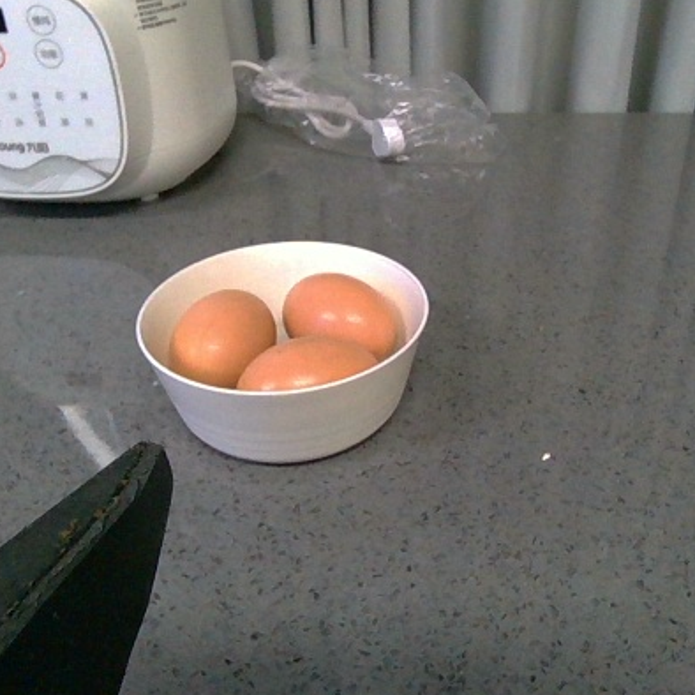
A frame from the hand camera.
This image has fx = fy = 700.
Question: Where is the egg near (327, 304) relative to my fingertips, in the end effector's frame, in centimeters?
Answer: Shift 3.3cm left, 7.9cm down and 18.2cm forward.

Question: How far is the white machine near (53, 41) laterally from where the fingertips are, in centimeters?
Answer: Looks like 20.1cm left.

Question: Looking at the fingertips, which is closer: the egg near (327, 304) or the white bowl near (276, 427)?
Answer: The white bowl is the nearer one.

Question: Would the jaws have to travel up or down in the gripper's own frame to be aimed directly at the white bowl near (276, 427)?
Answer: It's down.

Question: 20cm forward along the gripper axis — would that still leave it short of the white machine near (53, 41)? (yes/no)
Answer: Yes

